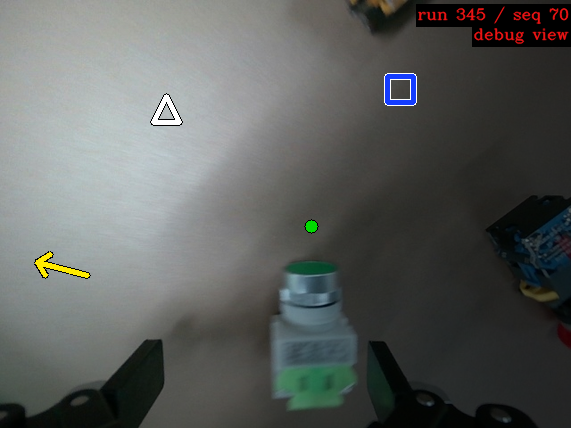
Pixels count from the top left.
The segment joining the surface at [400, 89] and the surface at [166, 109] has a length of 4.4 inches.
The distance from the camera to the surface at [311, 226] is 6.8 inches.
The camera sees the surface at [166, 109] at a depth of 6.3 inches.
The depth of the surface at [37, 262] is 6.4 inches.
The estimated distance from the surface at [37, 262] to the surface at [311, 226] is 5.2 inches.
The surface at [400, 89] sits 6.6 inches from the camera.
